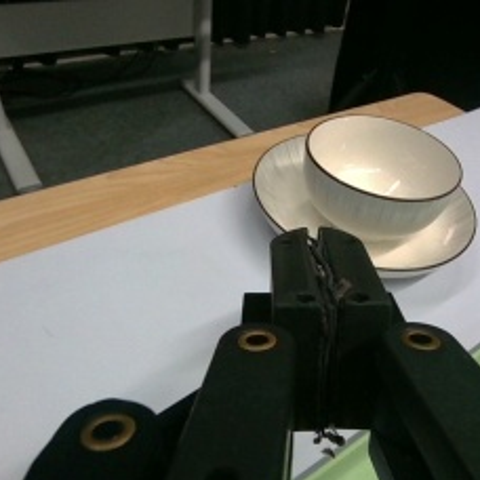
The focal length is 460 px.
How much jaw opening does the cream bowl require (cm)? about 11.2 centimetres
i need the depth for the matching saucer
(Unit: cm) about 34.2 centimetres
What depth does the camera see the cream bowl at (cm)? about 38.0 centimetres
